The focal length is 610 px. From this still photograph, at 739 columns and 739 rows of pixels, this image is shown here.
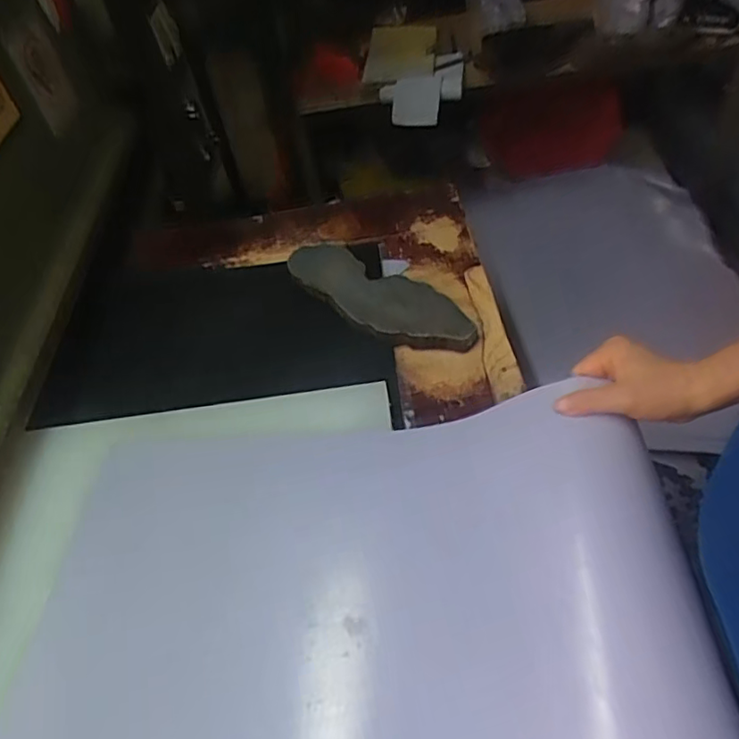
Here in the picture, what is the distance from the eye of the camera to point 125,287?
30.21 inches

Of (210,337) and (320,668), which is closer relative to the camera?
(320,668)

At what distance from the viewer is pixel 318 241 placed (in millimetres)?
858

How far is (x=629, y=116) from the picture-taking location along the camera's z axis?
160.0cm

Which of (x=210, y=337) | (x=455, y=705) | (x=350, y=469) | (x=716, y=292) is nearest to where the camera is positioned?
(x=455, y=705)

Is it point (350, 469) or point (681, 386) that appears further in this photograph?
point (350, 469)

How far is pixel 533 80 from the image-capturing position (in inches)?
59.38

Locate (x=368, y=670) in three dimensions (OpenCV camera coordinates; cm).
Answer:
(-0.1, 21.9, 44.4)

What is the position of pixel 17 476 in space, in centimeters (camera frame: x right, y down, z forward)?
(-32.7, 9.9, 56.7)

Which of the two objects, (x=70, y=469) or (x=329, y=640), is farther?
(x=70, y=469)

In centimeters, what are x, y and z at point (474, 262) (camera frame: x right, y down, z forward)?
(13.6, -13.8, 79.2)

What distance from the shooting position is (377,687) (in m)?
0.437

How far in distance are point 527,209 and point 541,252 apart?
0.394 feet

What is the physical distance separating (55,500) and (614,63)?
1576 mm

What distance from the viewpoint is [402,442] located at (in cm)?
57.1

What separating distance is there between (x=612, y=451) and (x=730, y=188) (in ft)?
5.130

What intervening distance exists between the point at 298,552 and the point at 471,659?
6.28 inches

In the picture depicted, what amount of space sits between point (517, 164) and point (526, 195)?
155 millimetres

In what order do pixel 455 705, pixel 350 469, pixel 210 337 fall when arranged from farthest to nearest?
pixel 210 337, pixel 350 469, pixel 455 705

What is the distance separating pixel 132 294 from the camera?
769 mm

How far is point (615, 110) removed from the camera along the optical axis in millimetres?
1586

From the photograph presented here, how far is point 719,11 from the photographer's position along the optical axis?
4.930ft

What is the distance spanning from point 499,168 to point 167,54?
0.902 m
